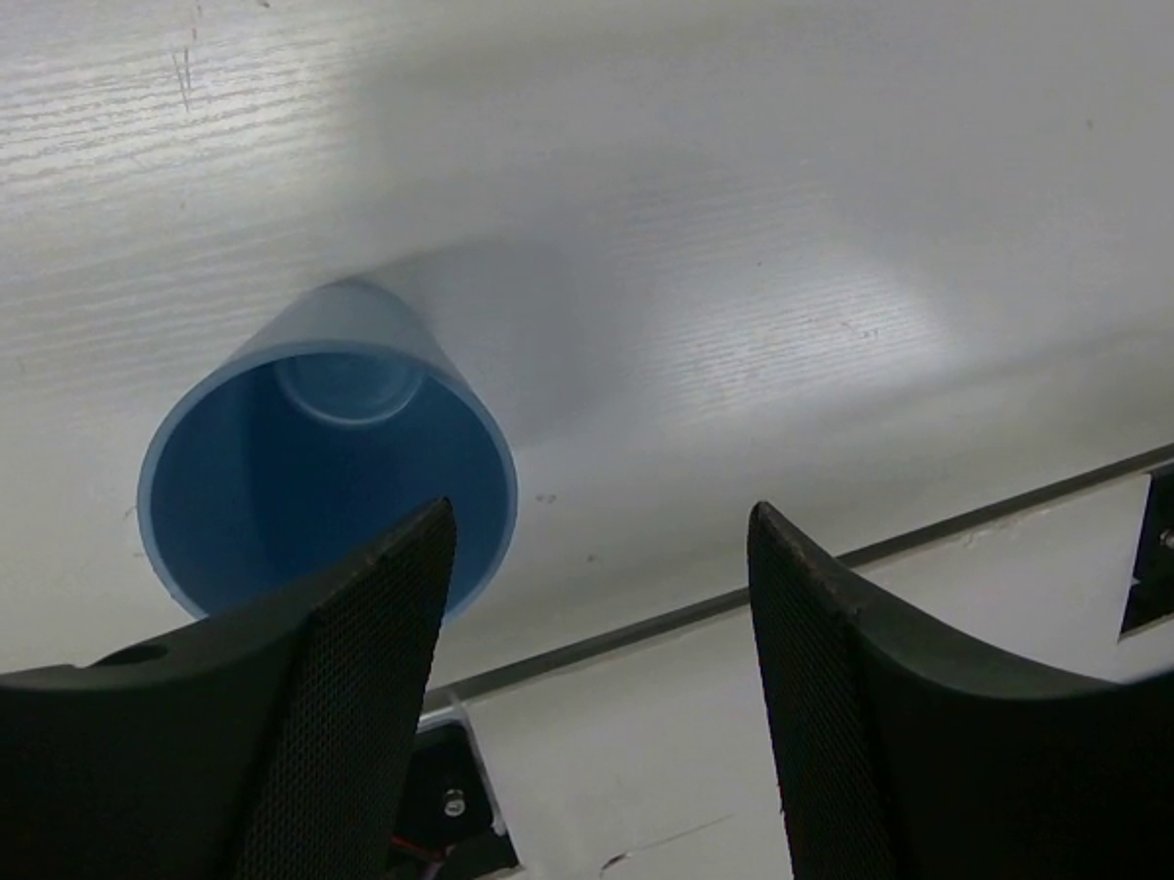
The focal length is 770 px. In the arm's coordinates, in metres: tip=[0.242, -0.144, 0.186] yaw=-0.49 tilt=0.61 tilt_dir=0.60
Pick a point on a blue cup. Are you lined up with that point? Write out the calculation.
Blue cup: at (338, 422)
Where the gripper would land if it went straight down: (476, 321)
Offset right in the picture ≈ -0.056 m
Offset up in the picture ≈ -0.037 m
Picture right, in the arm's axes = (cos(yaw), sin(yaw)) = (cos(-0.49), sin(-0.49)) = (0.882, -0.471)
Picture up, in the arm's axes = (-sin(yaw), cos(yaw)) = (0.471, 0.882)
Move = offset right × picture right + offset up × picture up = -0.056 × (0.882, -0.471) + (-0.037) × (0.471, 0.882) = (-0.067, -0.006) m
Goal = tip + move = (0.242, -0.144) + (-0.067, -0.006) = (0.175, -0.150) m
Distance to move = √((-0.067)² + (-0.006)²) = 0.067 m
Lined up (within 0.02 m)? 0.067 ≥ 0.02, so no
